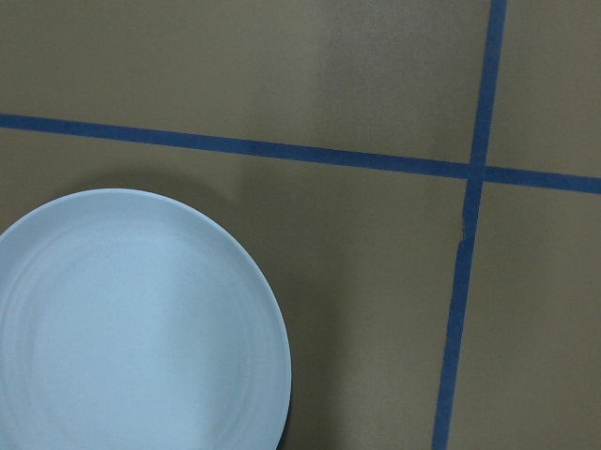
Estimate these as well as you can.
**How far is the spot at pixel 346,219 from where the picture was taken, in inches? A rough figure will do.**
11 inches or so.

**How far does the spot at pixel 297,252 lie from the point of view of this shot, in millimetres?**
It's roughly 290 millimetres from the lens.

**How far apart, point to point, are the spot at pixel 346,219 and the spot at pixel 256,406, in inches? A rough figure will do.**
Straight line: 5 inches.

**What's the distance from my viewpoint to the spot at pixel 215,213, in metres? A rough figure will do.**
Estimated at 0.30 metres.

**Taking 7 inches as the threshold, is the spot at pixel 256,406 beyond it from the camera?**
yes

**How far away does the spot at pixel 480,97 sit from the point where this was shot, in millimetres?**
Somewhere near 279 millimetres.

